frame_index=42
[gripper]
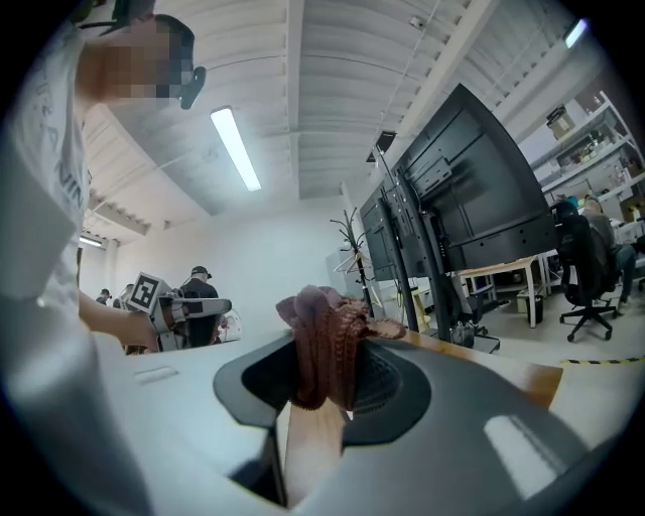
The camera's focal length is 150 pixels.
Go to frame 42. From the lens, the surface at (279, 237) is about 2.49 m away.
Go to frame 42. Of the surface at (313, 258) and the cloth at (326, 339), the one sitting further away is the surface at (313, 258).
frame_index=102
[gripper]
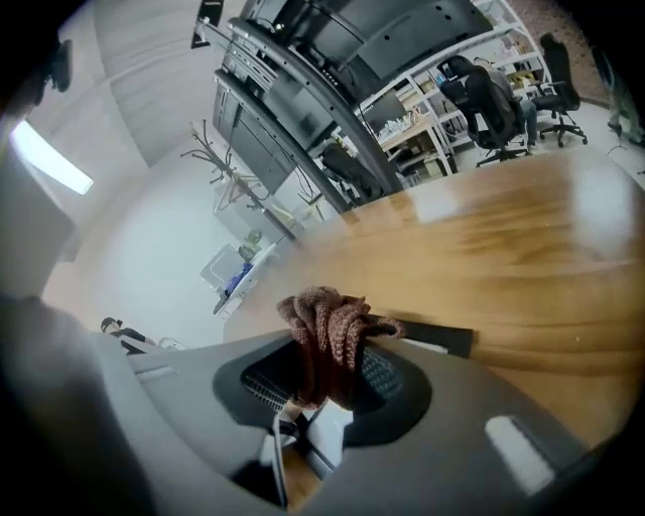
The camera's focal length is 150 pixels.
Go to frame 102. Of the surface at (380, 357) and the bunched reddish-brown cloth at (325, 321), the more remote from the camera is the bunched reddish-brown cloth at (325, 321).
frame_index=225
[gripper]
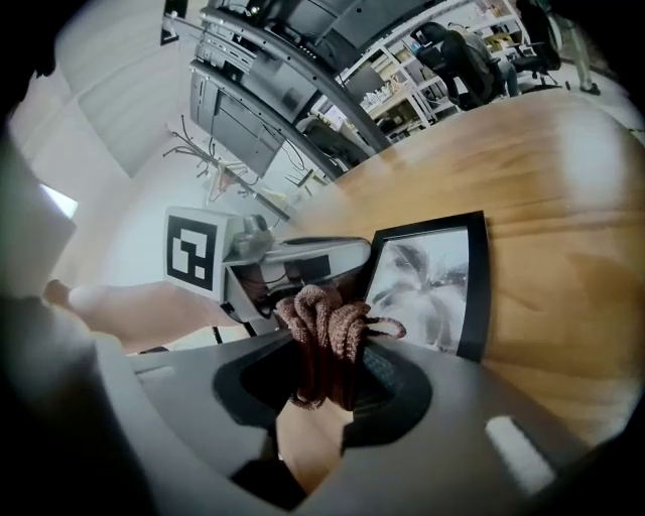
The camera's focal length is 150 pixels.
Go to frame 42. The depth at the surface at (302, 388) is 0.08 m.
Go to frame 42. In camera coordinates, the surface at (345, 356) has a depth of 0.08 m.
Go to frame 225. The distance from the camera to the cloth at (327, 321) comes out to 0.09 m.
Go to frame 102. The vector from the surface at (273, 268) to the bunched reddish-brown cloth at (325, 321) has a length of 0.62 m.
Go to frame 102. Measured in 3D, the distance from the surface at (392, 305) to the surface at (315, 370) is 0.11 m.
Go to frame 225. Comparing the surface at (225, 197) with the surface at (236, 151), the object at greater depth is the surface at (225, 197).
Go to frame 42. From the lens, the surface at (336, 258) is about 1.99 m away.
